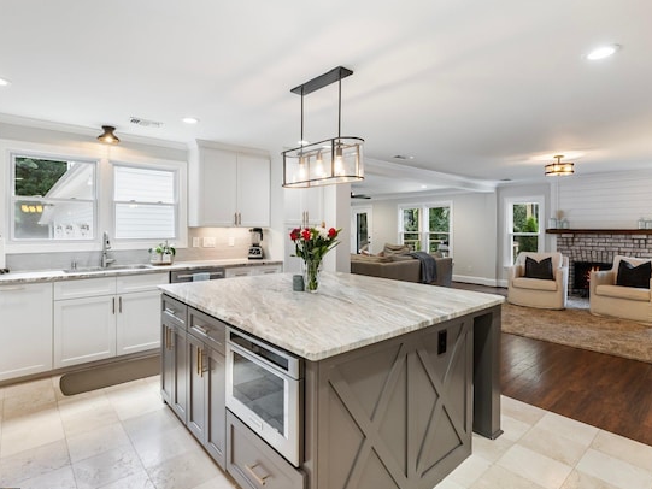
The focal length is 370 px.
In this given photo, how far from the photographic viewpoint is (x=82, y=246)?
398 centimetres

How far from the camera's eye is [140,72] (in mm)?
2449

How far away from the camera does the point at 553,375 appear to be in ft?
11.5

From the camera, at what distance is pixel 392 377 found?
5.77ft

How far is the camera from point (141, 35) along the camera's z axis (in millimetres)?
1959

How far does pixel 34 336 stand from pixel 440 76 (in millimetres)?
3983

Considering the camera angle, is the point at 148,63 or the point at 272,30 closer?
the point at 272,30

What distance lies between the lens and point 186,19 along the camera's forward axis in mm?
1813

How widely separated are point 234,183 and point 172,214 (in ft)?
2.84

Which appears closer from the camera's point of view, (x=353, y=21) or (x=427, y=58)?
(x=353, y=21)

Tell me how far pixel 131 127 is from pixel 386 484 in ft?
12.9

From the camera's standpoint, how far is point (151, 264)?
431cm

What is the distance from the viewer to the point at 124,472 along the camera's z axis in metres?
2.11

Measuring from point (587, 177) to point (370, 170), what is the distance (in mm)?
4717

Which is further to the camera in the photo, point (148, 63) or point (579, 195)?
point (579, 195)

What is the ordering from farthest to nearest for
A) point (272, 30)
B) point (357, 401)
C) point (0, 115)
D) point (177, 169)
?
point (177, 169) → point (0, 115) → point (272, 30) → point (357, 401)

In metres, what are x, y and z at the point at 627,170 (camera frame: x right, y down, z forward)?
(5.37, -1.34, 6.59)

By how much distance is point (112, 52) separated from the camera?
7.06ft

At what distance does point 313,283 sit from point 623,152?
4.91 meters

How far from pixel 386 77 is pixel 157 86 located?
1700 mm

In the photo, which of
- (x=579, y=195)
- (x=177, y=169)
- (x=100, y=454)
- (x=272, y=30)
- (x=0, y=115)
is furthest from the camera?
(x=579, y=195)

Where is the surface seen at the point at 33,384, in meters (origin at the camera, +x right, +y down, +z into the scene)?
(-2.56, 1.22, 3.23)

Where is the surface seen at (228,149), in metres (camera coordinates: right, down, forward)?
(-1.26, -1.23, 4.66)
